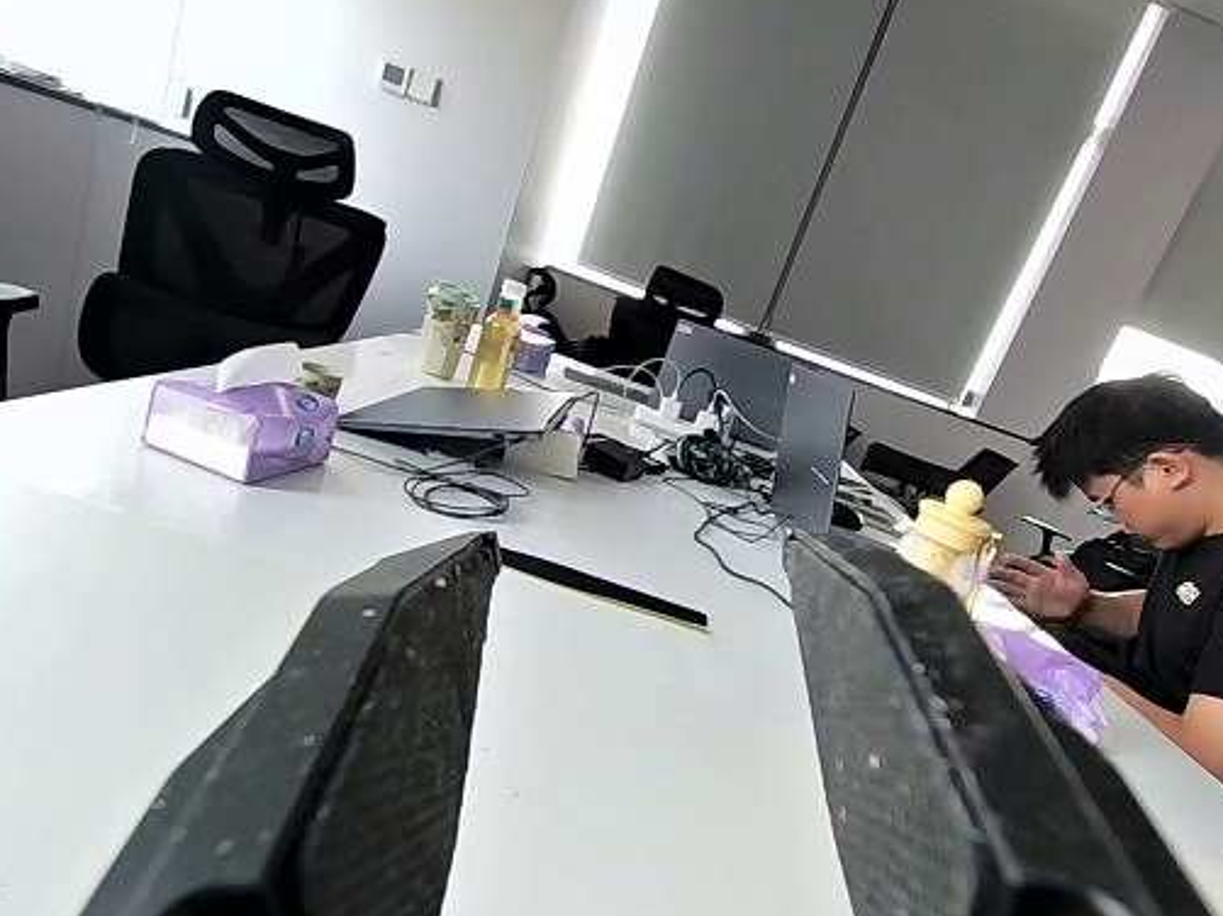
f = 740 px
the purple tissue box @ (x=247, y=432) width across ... 7.3 centimetres
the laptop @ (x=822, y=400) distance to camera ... 91.8 centimetres
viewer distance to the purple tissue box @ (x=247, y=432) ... 58.7 centimetres
